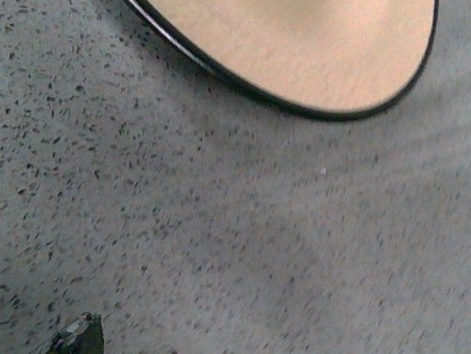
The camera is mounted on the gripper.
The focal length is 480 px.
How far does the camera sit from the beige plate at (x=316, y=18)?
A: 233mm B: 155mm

A: 233mm

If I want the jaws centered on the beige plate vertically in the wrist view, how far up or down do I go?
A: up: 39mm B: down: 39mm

A: up: 39mm

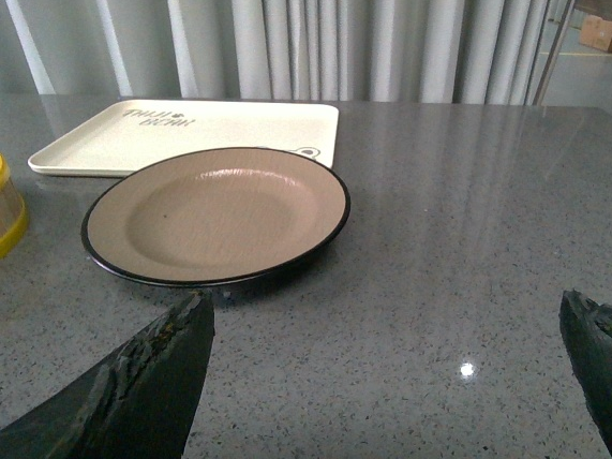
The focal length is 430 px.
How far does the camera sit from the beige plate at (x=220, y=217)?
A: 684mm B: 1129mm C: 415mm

C: 415mm

